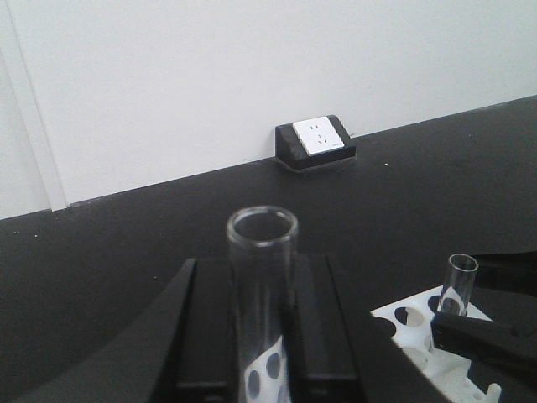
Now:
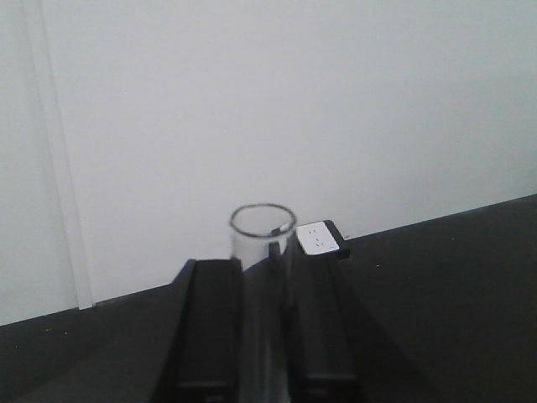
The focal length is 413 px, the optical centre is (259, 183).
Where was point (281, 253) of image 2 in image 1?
moved
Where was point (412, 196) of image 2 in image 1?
[427, 88]
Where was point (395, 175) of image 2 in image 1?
[410, 63]
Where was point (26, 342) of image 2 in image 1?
out of view
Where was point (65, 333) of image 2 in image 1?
[36, 236]
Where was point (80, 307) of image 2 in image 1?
[53, 208]
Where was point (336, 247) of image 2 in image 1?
[341, 144]
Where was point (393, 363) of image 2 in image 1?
on the gripper
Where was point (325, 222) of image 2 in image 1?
[329, 117]
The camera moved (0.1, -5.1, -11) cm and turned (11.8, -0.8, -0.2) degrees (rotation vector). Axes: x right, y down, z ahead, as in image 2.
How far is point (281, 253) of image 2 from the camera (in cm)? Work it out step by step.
Match in image 1: it moved, so can't triangulate
Depth ≈ 10.8 cm
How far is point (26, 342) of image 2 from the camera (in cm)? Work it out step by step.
Match in image 1: out of view, so can't triangulate
Depth ≈ 71.4 cm
